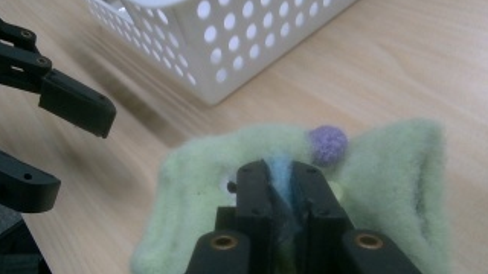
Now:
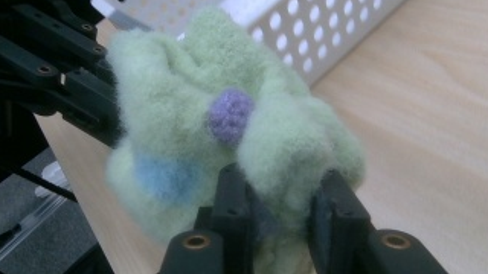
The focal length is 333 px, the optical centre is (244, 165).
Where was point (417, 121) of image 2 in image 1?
[370, 105]
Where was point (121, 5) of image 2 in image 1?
out of view
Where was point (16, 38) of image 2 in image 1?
moved
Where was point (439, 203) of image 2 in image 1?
hidden
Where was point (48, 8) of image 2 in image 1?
moved
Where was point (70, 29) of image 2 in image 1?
moved
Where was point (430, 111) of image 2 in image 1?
[383, 98]
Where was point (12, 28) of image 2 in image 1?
moved
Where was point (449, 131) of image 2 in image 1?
[399, 117]
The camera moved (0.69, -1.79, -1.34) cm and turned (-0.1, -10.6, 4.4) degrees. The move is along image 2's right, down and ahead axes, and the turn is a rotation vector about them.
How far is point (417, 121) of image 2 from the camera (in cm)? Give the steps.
Same point in image 1: (370, 105)
Lens distortion: small
Corrected for the turn = (370, 105) rotated by (0.1, 10.6, -4.4) degrees = (441, 86)
Parallax in y = 86 − 121 = -35 px
Pixels from centre = 86 − 165 = -79 px
Depth = (focal length × move down − pixels from centre × move ahead) ÷ parallax = (333 × (-1.79) − (-79) × (-1.34)) ÷ (-35) = (-596.07 − 105.86) ÷ (-35) = -701.93 ÷ (-35) = 20.1 cm
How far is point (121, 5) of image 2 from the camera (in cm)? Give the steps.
Same point in image 1: out of view, so can't triangulate
Estimated depth ≈ 31.9 cm
